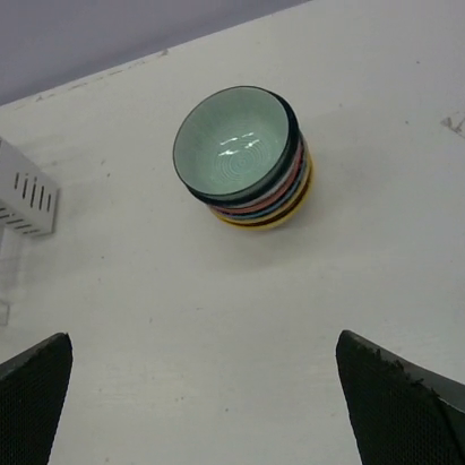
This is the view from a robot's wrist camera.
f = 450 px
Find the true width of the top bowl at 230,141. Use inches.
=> Looks like 4.3in.
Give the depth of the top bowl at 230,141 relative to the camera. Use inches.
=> 16.6in, roughly.
